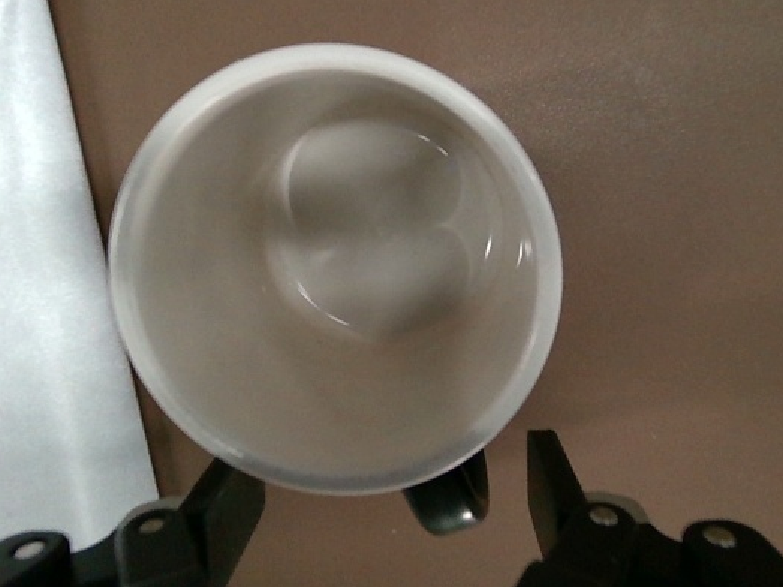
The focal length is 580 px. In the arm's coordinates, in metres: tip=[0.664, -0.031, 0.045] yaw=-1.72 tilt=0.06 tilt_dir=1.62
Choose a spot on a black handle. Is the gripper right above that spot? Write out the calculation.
Black handle: at (452, 499)
Spot straight below the gripper: (411, 382)
Offset right in the image ≈ 0.017 m
Offset up in the image ≈ -0.011 m
Image right, in the arm's axes = (cos(yaw), sin(yaw)) = (cos(-1.72), sin(-1.72)) = (-0.149, -0.989)
Image up, in the arm's axes = (-sin(yaw), cos(yaw)) = (0.989, -0.149)
Move = offset right × image right + offset up × image up = 0.017 × (-0.149, -0.989) + (-0.011) × (0.989, -0.149) = (-0.013, -0.015) m
Goal = tip + move = (0.664, -0.031) + (-0.013, -0.015) = (0.651, -0.046) m
Length of the move = √((-0.013)² + (-0.015)²) = 0.01985 m
Lined up (within 0.02 m)? 0.01985 < 0.02, so yes
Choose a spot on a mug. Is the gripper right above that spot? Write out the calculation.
Mug: at (334, 267)
Spot straight below the gripper: (411, 382)
Offset right in the image ≈ -0.027 m
Offset up in the image ≈ 0.044 m
Image right, in the arm's axes = (cos(yaw), sin(yaw)) = (cos(-1.72), sin(-1.72)) = (-0.149, -0.989)
Image up, in the arm's axes = (-sin(yaw), cos(yaw)) = (0.989, -0.149)
Move = offset right × image right + offset up × image up = -0.027 × (-0.149, -0.989) + 0.044 × (0.989, -0.149) = (0.048, 0.020) m
Goal = tip + move = (0.664, -0.031) + (0.048, 0.020) = (0.712, -0.011) m
Length of the move = √(0.048² + 0.020²) = 0.052 m
Lined up (within 0.02 m)? 0.052 ≥ 0.02, so no
